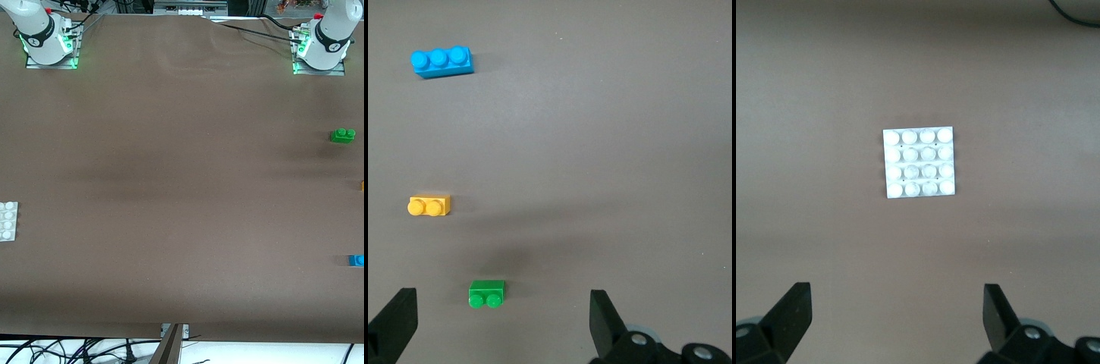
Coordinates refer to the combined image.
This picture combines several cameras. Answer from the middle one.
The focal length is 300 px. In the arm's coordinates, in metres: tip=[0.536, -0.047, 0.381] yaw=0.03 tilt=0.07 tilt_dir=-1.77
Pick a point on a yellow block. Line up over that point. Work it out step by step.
Yellow block: at (428, 206)
Going straight down, the gripper lands at: (521, 186)
Error right in the image ≈ -0.159 m
Error up in the image ≈ -0.024 m
Image right, in the arm's axes = (cos(yaw), sin(yaw)) = (cos(0.03), sin(0.03)) = (1.000, 0.030)
Image up, in the arm's axes = (-sin(yaw), cos(yaw)) = (-0.030, 1.000)
Move = error right × image right + error up × image up = -0.159 × (1.000, 0.030) + (-0.024) × (-0.030, 1.000) = (-0.158, -0.029) m
Goal = tip + move = (0.536, -0.047) + (-0.158, -0.029) = (0.378, -0.076) m
Length of the move = √((-0.158)² + (-0.029)²) = 0.161 m
Lined up to begin with (within 0.02 m)? 0.161 ≥ 0.02, so no
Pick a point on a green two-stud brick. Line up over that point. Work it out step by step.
Green two-stud brick: at (486, 294)
Going straight down, the gripper lands at: (521, 186)
Error right in the image ≈ -0.067 m
Error up in the image ≈ -0.191 m
Image right, in the arm's axes = (cos(yaw), sin(yaw)) = (cos(0.03), sin(0.03)) = (1.000, 0.030)
Image up, in the arm's axes = (-sin(yaw), cos(yaw)) = (-0.030, 1.000)
Move = error right × image right + error up × image up = -0.067 × (1.000, 0.030) + (-0.191) × (-0.030, 1.000) = (-0.061, -0.193) m
Goal = tip + move = (0.536, -0.047) + (-0.061, -0.193) = (0.475, -0.240) m
Length of the move = √((-0.061)² + (-0.193)²) = 0.202 m
Lined up to begin with (within 0.02 m)? 0.202 ≥ 0.02, so no
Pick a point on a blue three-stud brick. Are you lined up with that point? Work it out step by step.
Blue three-stud brick: at (442, 61)
Going straight down, the gripper lands at: (521, 186)
Error right in the image ≈ -0.125 m
Error up in the image ≈ 0.214 m
Image right, in the arm's axes = (cos(yaw), sin(yaw)) = (cos(0.03), sin(0.03)) = (1.000, 0.030)
Image up, in the arm's axes = (-sin(yaw), cos(yaw)) = (-0.030, 1.000)
Move = error right × image right + error up × image up = -0.125 × (1.000, 0.030) + 0.214 × (-0.030, 1.000) = (-0.131, 0.210) m
Goal = tip + move = (0.536, -0.047) + (-0.131, 0.210) = (0.405, 0.163) m
Length of the move = √((-0.131)² + 0.210²) = 0.248 m
Lined up (within 0.02 m)? 0.248 ≥ 0.02, so no
